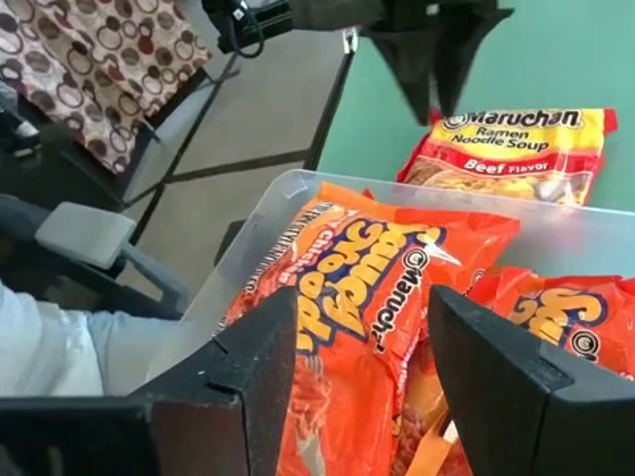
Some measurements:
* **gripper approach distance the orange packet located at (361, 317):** 0.056 metres
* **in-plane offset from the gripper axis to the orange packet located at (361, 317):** right 0.001 metres; down 0.035 metres
